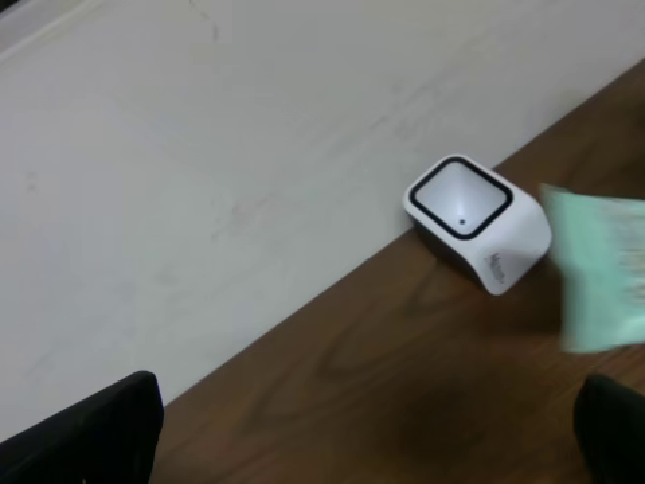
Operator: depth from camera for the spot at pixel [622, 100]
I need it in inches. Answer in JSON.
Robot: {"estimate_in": 19.4}
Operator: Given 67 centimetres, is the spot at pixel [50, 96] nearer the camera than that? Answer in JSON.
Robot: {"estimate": true}
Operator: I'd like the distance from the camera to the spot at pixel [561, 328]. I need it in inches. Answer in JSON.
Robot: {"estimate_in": 13.8}
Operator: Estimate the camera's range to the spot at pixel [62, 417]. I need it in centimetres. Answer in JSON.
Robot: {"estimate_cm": 7.6}
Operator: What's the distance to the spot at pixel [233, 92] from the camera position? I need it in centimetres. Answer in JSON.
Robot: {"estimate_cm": 39.3}
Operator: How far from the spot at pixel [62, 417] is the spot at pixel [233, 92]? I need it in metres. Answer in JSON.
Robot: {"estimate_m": 0.358}
